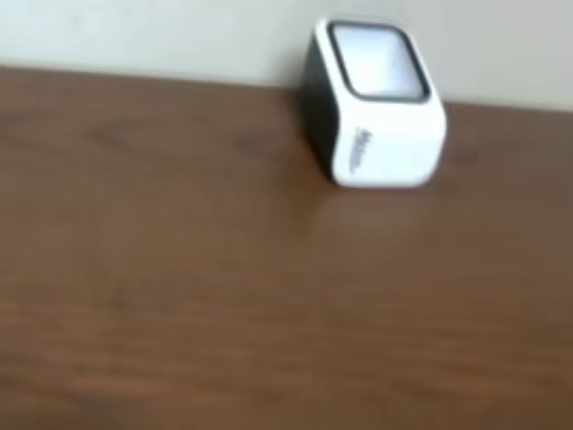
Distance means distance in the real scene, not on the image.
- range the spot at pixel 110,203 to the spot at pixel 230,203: 8.4 cm.
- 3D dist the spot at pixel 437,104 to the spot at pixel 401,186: 6.8 cm.
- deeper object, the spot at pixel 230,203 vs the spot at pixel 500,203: The spot at pixel 500,203.
